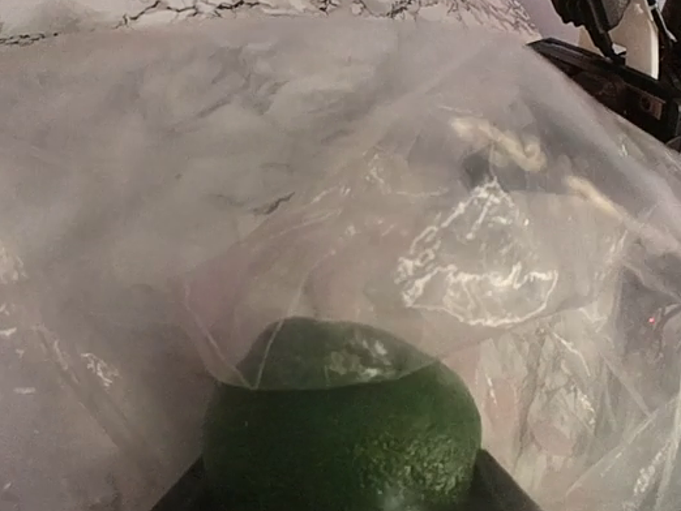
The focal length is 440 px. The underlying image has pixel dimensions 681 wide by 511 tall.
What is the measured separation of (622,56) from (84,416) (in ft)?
0.85

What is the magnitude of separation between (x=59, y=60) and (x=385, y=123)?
0.14 metres

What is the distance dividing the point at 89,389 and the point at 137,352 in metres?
0.02

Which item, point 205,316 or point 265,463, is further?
point 205,316

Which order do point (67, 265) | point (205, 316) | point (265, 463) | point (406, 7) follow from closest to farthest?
point (265, 463)
point (67, 265)
point (205, 316)
point (406, 7)

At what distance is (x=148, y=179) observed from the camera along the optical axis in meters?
0.12

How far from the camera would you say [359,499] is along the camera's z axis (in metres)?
0.07

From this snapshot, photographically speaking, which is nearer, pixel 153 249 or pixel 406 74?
pixel 153 249

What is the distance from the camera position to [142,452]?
0.10 m

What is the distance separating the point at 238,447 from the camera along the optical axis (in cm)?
7.3

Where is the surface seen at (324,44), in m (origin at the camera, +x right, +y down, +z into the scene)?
(-0.008, -0.100, 0.193)

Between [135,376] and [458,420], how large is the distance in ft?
0.26

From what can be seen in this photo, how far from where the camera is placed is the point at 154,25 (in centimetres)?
13.5

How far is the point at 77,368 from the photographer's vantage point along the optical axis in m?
0.09

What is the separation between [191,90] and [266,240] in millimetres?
59

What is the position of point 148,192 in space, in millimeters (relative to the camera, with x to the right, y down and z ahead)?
(-56, -18, 120)

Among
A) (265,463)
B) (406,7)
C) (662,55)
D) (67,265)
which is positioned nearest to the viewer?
(265,463)

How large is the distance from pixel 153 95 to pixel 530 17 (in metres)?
0.59

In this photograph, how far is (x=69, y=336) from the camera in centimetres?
9.5

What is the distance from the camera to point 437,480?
70mm

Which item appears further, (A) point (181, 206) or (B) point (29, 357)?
(A) point (181, 206)

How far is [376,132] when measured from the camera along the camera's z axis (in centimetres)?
19.0

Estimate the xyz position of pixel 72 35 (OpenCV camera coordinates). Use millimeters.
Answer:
(-88, -71, 113)
